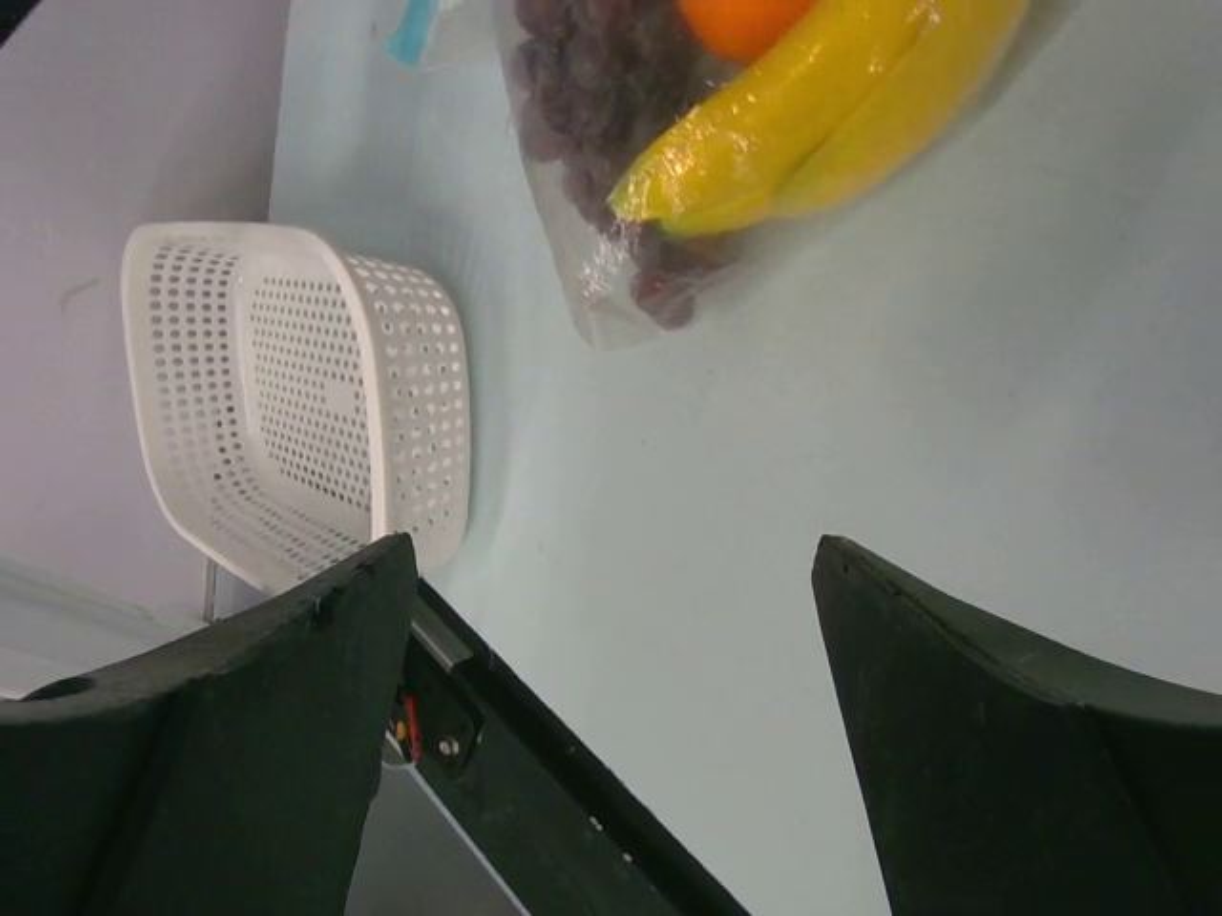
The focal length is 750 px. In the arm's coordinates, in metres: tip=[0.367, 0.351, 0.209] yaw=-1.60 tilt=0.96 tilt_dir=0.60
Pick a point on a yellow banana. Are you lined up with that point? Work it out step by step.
Yellow banana: at (951, 58)
Going straight down, the gripper lands at: (933, 443)
Error right in the image ≈ 0.014 m
Error up in the image ≈ 0.125 m
Image right, in the arm's axes = (cos(yaw), sin(yaw)) = (cos(-1.60), sin(-1.60)) = (-0.029, -1.000)
Image up, in the arm's axes = (-sin(yaw), cos(yaw)) = (1.000, -0.029)
Move = error right · image right + error up · image up = 0.014 · (-0.029, -1.000) + 0.125 · (1.000, -0.029) = (0.125, -0.018) m
New position = tip + move = (0.367, 0.351) + (0.125, -0.018) = (0.492, 0.333) m
Length of the move = √(0.125² + (-0.018)²) = 0.126 m
Lined up (within 0.02 m)? 0.126 ≥ 0.02, so no
